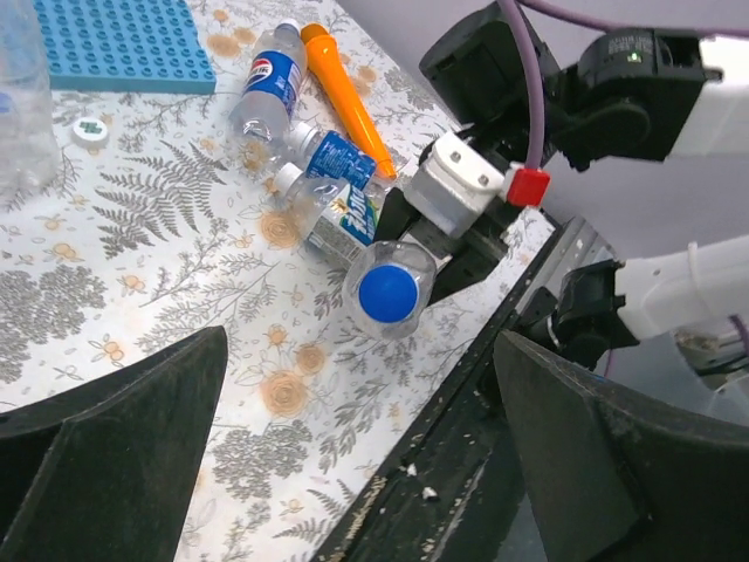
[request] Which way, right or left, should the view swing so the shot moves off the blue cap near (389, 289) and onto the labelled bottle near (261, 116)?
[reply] left
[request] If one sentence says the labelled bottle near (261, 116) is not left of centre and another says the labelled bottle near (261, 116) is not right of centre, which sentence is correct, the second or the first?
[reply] the second
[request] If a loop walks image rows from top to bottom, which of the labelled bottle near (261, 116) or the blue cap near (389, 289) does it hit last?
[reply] the blue cap
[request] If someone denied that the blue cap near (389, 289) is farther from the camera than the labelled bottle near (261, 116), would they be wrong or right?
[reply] right
